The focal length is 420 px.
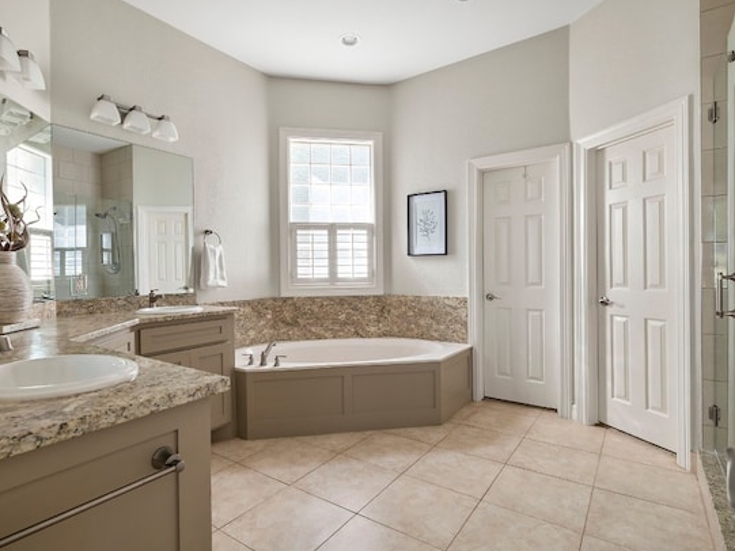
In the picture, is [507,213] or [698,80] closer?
[698,80]

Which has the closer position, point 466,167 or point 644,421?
point 644,421

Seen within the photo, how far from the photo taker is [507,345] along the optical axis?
355 cm

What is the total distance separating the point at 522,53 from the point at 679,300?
2193mm

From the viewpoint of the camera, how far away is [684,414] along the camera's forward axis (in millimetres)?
2395

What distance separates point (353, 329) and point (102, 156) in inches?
93.9

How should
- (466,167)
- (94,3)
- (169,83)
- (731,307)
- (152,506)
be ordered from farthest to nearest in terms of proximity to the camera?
(466,167) → (169,83) → (94,3) → (731,307) → (152,506)

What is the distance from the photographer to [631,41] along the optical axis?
8.83 feet

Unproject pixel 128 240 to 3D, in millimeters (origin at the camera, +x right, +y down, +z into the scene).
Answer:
(-1656, -239, 2813)

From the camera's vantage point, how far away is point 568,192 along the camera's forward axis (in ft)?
10.3

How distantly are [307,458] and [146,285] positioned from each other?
5.38 feet

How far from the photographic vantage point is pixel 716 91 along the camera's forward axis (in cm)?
224

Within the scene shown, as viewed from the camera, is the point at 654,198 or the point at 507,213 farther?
the point at 507,213

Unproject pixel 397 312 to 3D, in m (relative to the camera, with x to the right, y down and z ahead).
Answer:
(0.27, 0.35, 3.92)

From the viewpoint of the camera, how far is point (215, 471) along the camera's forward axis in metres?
2.36

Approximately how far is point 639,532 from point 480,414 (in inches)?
57.3

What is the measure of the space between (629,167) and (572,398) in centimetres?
168

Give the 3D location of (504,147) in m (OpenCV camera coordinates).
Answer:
(1.11, -1.05, 3.45)

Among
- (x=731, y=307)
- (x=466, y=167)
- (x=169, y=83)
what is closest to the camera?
(x=731, y=307)

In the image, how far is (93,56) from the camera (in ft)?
8.43

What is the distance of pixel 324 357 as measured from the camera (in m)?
3.66

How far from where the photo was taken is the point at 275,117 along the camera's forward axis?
3.77 meters

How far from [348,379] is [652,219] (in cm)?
222
